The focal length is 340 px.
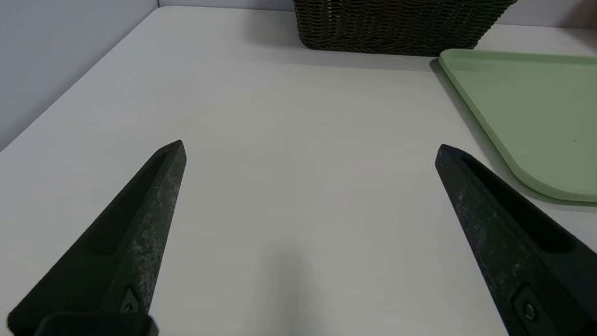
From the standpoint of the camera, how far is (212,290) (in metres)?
0.194

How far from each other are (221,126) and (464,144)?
224 millimetres

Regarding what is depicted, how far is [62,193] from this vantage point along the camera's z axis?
241 mm

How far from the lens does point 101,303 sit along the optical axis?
62 millimetres

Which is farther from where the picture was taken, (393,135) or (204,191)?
(393,135)

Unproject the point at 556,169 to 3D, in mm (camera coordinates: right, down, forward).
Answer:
(215, 1, 289)

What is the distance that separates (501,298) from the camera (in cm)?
9.0

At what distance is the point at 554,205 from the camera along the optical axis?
26.1 centimetres

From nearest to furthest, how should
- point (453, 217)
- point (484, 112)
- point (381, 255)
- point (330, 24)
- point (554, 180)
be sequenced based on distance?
point (381, 255) → point (453, 217) → point (554, 180) → point (484, 112) → point (330, 24)

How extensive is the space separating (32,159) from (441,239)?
1.052 ft

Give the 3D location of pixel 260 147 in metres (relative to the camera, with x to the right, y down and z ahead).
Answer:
(-0.034, -0.018, 0.293)

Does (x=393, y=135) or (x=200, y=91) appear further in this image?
(x=200, y=91)

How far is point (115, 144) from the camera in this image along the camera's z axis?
0.286 m

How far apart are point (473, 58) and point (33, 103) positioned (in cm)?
51.3

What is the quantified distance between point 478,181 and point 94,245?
0.104m

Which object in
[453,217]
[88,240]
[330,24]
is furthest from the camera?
[330,24]

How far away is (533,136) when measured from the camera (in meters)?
0.326

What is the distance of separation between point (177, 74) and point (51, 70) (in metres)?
0.126

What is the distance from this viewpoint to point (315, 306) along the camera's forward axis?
0.626ft

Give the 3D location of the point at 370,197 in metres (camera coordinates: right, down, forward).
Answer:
(0.054, 0.022, 0.256)

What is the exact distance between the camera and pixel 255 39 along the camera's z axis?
18.77 inches

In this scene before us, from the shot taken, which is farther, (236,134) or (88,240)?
(236,134)

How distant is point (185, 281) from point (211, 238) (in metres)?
0.033
